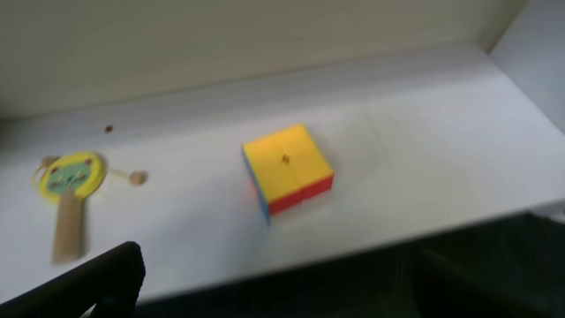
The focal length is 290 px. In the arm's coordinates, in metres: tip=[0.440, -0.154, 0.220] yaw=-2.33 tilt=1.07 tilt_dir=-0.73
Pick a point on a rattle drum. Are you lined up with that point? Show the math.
Rattle drum: at (67, 191)
Going straight down, the gripper lands at: (290, 299)
Gap right in the image ~ -0.190 m
Gap up in the image ~ 0.079 m
Image right, in the arm's axes = (cos(yaw), sin(yaw)) = (cos(-2.33), sin(-2.33)) = (-0.688, -0.725)
Image up, in the arm's axes = (-sin(yaw), cos(yaw)) = (0.725, -0.688)
Move = gap right * image right + gap up * image up = -0.190 * (-0.688, -0.725) + 0.079 * (0.725, -0.688) = (0.188, 0.083) m
New position = tip + move = (0.440, -0.154) + (0.188, 0.083) = (0.628, -0.071) m
Distance to move = sqrt(0.188**2 + 0.083**2) = 0.206 m
Lined up (within 0.02 m)? 0.206 >= 0.02, so no
